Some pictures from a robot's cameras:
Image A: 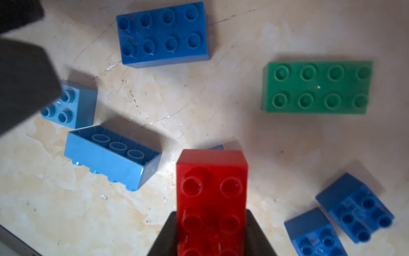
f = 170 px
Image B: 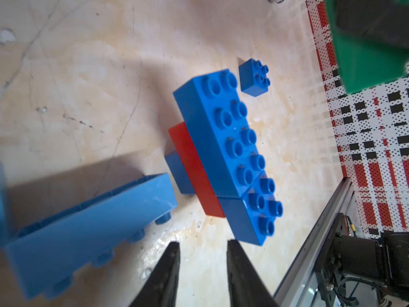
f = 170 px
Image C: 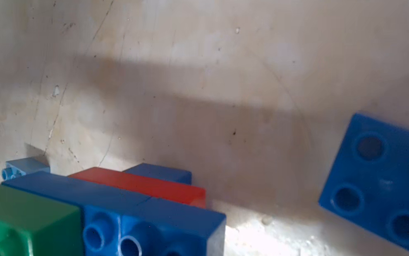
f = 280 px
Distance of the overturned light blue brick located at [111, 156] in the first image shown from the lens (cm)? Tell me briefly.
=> Estimated at 12.8 centimeters.
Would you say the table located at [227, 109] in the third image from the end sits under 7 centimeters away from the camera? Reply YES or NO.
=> NO
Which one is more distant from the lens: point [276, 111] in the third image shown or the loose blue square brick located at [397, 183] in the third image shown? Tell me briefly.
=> Point [276, 111] in the third image shown is further.
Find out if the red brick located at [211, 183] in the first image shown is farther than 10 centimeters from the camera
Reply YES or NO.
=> NO
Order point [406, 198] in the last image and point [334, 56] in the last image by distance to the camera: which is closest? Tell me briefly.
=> Going with point [406, 198] in the last image.
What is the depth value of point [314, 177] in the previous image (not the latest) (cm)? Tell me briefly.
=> The camera is 34.0 centimeters from point [314, 177] in the previous image (not the latest).
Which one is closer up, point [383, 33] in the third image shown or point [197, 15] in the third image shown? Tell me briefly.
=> The closer one is point [383, 33] in the third image shown.
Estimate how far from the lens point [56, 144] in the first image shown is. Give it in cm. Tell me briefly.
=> I'd say 17.2 centimeters.
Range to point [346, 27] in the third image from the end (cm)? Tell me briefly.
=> That's 12.0 centimeters.
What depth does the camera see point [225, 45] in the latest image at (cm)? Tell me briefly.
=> I'd estimate 13.3 centimeters.
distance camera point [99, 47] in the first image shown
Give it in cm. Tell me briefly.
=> About 15.1 centimeters from the camera.
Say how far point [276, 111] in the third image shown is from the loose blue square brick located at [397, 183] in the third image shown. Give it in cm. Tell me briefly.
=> 5.2 centimeters or so.
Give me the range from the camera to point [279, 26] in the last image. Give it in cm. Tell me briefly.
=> 11.9 centimeters or so.
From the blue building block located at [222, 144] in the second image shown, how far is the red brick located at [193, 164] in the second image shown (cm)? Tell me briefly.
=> I'd say 2.8 centimeters.
